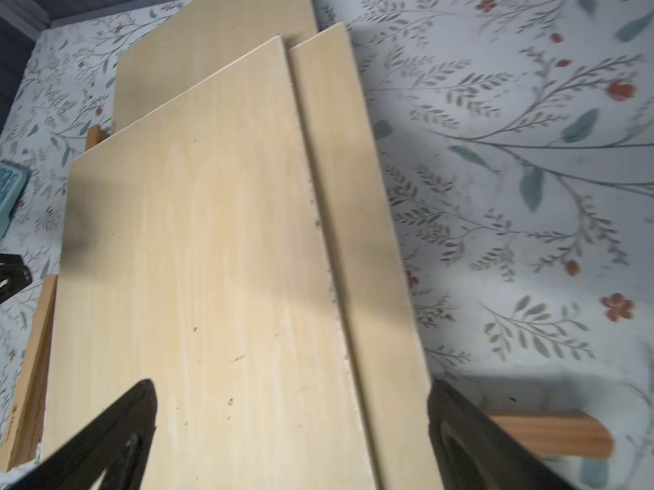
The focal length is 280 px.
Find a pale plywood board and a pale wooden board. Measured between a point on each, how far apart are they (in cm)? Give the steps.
Pale plywood board: pixel (338, 136), depth ≈ 21.5 cm
Pale wooden board: pixel (197, 303), depth ≈ 23.1 cm
Gap across the image ≈ 17.0 cm
Depth gap = 23.1 - 21.5 = 1.6 cm
Distance = sqrt(gap across the image^2 + depth gap^2) = sqrt(17.0^2 + 1.6^2) = 17.1 cm
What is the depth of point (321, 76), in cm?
23.2
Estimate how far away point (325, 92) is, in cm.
22.8
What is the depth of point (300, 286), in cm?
20.3
